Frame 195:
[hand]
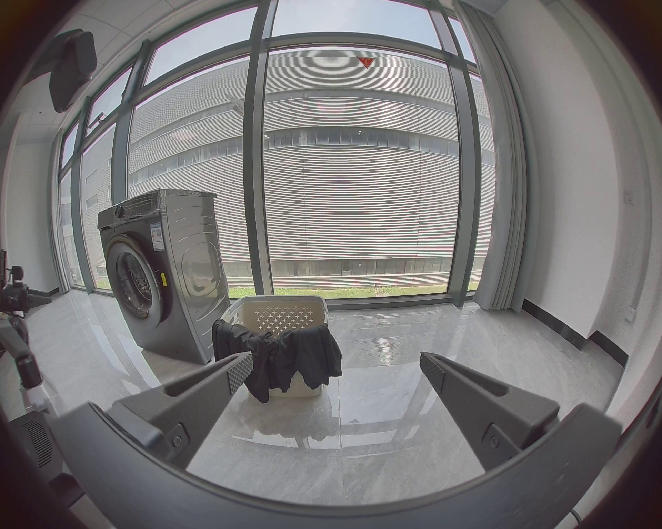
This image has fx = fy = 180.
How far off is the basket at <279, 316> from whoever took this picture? 75.7 cm
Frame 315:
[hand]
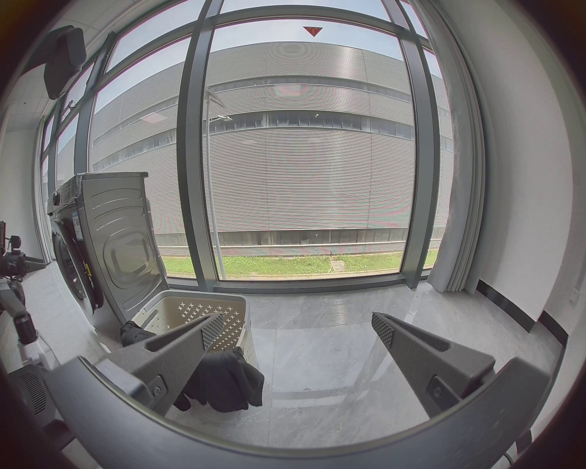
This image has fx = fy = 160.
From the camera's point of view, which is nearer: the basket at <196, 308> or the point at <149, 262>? the basket at <196, 308>
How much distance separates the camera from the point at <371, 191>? 93.2 cm
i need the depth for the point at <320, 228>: 99.6 cm
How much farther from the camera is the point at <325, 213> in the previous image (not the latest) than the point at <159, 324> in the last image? 73.4 cm
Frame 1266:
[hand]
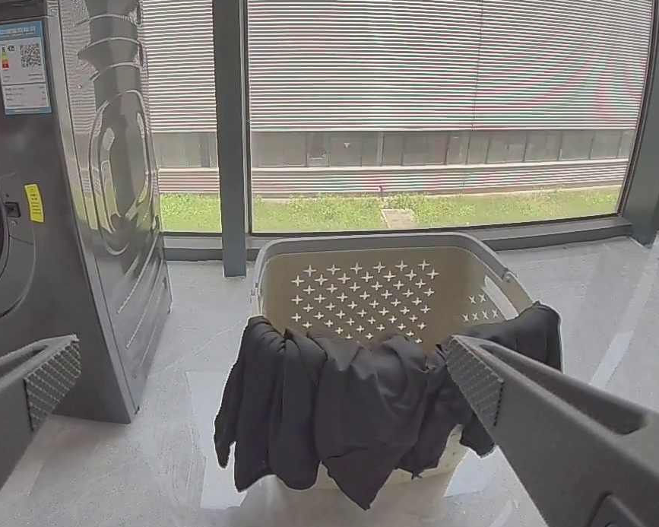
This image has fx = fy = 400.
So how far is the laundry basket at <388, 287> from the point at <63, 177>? 54.8 cm
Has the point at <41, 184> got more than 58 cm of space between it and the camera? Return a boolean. false
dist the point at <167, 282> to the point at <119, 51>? 58.3 cm
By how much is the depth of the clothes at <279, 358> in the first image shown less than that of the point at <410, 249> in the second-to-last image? 52.9 cm
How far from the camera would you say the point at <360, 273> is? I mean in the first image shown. 128.9 cm
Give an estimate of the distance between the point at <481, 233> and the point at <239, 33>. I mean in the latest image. 99.6 cm
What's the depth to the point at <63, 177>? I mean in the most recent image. 40.5 cm
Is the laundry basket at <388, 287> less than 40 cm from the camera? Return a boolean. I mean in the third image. false
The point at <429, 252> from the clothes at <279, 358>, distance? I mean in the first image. 123.4 cm
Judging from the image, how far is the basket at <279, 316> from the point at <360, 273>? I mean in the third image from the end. 70.8 cm
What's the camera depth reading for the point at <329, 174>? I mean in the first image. 107.9 cm
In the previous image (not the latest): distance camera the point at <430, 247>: 99.6 cm
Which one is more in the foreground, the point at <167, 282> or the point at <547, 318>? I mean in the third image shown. the point at <547, 318>
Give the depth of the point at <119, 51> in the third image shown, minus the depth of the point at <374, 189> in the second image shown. -41.5 cm
